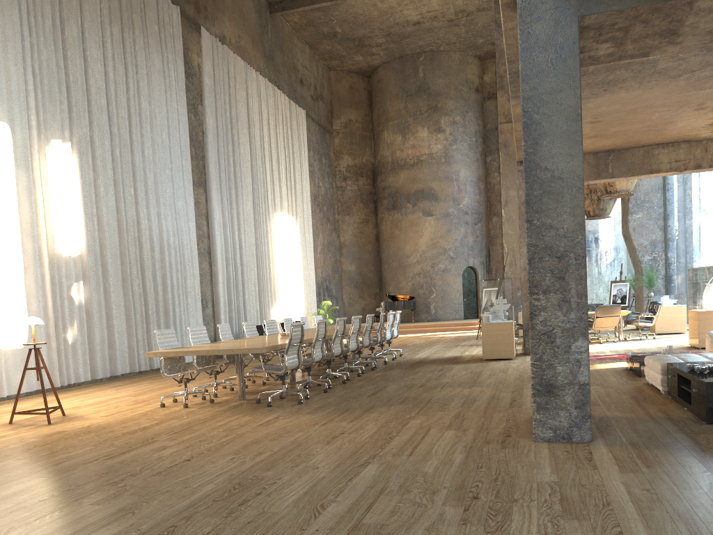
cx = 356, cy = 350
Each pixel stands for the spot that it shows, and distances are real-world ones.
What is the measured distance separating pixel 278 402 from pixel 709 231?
2759 centimetres

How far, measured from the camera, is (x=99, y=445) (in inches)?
230

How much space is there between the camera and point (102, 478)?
462 cm

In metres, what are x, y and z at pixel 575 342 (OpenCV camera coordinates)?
(1.73, -0.06, 4.82)

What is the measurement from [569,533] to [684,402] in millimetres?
3664

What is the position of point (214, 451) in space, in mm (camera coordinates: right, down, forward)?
(-1239, 876, 5323)

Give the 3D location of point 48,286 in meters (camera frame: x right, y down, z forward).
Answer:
(-5.29, -1.09, 10.51)

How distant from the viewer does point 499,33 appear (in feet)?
61.1

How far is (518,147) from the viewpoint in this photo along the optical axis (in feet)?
36.0

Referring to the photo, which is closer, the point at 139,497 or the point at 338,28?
the point at 139,497

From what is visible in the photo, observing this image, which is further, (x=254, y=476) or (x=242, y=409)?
(x=242, y=409)

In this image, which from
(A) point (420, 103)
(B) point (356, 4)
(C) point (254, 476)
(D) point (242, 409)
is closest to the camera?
(C) point (254, 476)

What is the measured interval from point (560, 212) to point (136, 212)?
1059 cm

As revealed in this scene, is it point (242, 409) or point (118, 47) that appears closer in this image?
point (242, 409)

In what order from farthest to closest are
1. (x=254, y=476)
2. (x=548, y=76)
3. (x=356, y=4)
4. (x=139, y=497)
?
1. (x=356, y=4)
2. (x=548, y=76)
3. (x=254, y=476)
4. (x=139, y=497)

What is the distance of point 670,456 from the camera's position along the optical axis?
14.1ft

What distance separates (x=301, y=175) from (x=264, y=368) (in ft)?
53.1

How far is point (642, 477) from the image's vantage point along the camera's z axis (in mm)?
3864

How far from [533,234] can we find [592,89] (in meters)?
4.44

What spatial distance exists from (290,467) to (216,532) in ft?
4.30

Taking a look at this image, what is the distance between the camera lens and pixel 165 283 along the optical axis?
1388 centimetres

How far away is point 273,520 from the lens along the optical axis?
11.4 ft

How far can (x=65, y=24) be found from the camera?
1118cm
